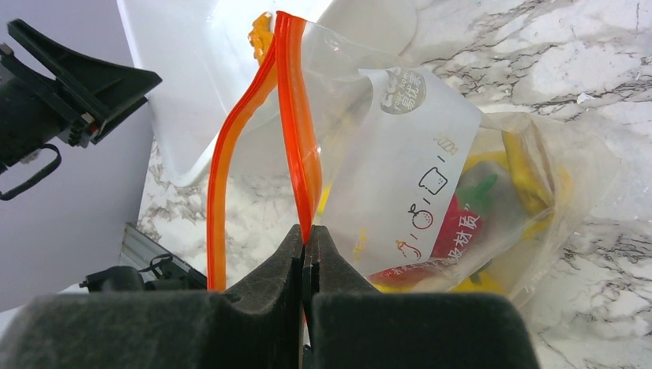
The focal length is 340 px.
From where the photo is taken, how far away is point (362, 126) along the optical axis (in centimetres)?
17.4

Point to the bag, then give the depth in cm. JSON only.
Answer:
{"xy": [414, 155], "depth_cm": 17.5}

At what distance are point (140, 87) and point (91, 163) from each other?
1.364 ft

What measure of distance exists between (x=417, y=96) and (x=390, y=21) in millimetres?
175

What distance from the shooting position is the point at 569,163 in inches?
9.78

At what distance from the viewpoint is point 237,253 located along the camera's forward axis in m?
0.510

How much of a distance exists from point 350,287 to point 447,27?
0.338 metres

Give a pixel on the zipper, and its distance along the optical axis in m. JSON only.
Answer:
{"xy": [292, 115], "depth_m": 0.137}

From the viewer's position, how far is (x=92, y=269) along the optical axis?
722mm

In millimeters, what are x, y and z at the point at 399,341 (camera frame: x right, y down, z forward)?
(7, 14, 31)

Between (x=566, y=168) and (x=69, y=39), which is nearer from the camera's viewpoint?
(x=566, y=168)

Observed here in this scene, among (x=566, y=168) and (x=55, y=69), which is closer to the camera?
(x=566, y=168)

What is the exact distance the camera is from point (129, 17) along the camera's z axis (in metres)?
0.497

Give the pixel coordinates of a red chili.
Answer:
[455, 234]

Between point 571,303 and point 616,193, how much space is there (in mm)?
89

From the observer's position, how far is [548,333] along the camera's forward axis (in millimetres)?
264

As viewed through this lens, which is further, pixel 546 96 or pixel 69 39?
pixel 69 39

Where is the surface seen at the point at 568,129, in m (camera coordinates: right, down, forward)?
(0.191, -0.044, 0.268)

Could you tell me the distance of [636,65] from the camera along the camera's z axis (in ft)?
0.816

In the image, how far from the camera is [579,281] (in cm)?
25.5
